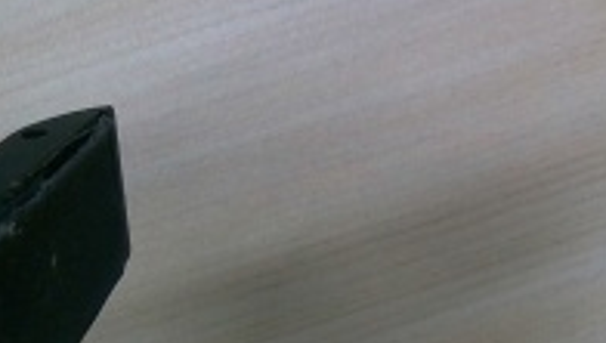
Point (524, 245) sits 13.1 cm from the camera.
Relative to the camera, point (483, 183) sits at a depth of 13.3 cm.
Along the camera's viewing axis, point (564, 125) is 13.4 cm out.
